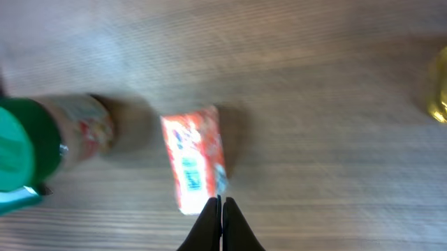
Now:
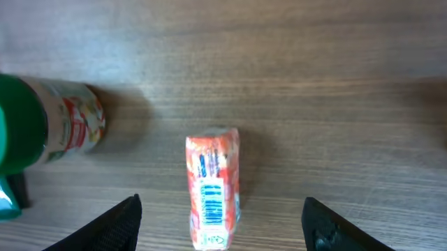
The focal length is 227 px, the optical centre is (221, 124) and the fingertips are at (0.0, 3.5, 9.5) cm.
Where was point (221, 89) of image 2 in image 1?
[198, 71]
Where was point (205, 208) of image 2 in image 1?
[187, 178]
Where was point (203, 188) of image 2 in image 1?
[183, 161]
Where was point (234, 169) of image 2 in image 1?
[210, 142]
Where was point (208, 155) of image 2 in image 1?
[181, 131]
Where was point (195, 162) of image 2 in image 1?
[172, 138]
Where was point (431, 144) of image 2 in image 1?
[399, 102]
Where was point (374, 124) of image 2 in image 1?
[342, 88]
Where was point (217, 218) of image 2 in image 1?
[198, 186]
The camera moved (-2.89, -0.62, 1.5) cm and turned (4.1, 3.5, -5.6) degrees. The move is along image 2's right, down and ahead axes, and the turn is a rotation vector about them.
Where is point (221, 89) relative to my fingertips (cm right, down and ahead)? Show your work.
Same point in image 1: (198, 71)
Lens distortion: small
Without the rotation = (198, 71) rotated by (-4.1, -3.5, 5.6) degrees = (189, 85)
Disparity in x = 189 − 221 = -32 px
Pixels from centre = 189 − 221 = -32 px
Depth = (focal length × move right − pixels from centre × move ahead) ÷ disparity = (227 × (-2.89) − (-32) × 1.5) ÷ (-32) = (-656.03 − (-48)) ÷ (-32) = -608.03 ÷ (-32) = 19.0 cm
Right of the camera = (x − centre x) × depth ÷ focal length = (221 − 221) × 19.0 ÷ 227 = 0.0 cm
Down from the camera = (y − centre y) × depth ÷ focal length = (89 − 124) × 19.0 ÷ 227 = -2.9 cm
From the fingertips = (right, down, depth) − fingertips = (0.0, -2.9, 19.0) − (0.0, 3.5, 9.5) = (0.0, -6.4, 9.5) cm
Would the fingertips close on that exact spot? no
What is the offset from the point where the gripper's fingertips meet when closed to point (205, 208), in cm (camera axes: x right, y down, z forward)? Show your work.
Same point in image 1: (187, 178)
Lens distortion: small
Without the rotation = (187, 178) rotated by (-4.1, -3.5, 5.6) degrees = (166, 192)
Disparity in x = 166 − 205 = -39 px
Pixels from centre = 166 − 221 = -55 px
Depth = (focal length × move right − pixels from centre × move ahead) ÷ disparity = (227 × (-2.89) − (-55) × 1.5) ÷ (-39) = (-656.03 − (-82.5)) ÷ (-39) = -573.53 ÷ (-39) = 14.7 cm
Right of the camera = (x − centre x) × depth ÷ focal length = (205 − 221) × 14.7 ÷ 227 = -1.0 cm
Down from the camera = (y − centre y) × depth ÷ focal length = (208 − 124) × 14.7 ÷ 227 = 5.4 cm
From the fingertips = (right, down, depth) − fingertips = (-1.0, 5.4, 14.7) − (0.0, 3.5, 9.5) = (-1.0, 1.9, 5.2) cm
Would the fingertips close on that exact spot? no
